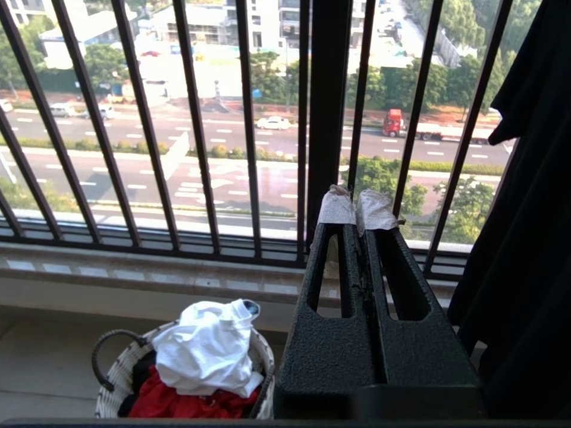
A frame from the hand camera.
**Question:** ok so the point at x=48, y=24 and the point at x=17, y=189, which one is further away from the camera in this shot
Tell me briefly.
**Answer:** It would be the point at x=17, y=189.

**Question:** Tell me how far into the scene the point at x=11, y=362 sits, measured from the camera. Tell me briefly.
**Answer:** The point at x=11, y=362 sits about 1.305 m away.

**Question:** For this image, is the camera closer to the point at x=247, y=17 or not, when compared with the point at x=398, y=186?
**Answer:** Yes

**Question:** Estimate the distance between the camera and the point at x=50, y=172. Tell me briefly.
**Answer:** It's about 1.144 m away.

**Question:** Depth of the point at x=289, y=222 from the viewer? Tell me briefly.
**Answer:** Roughly 1.161 m.

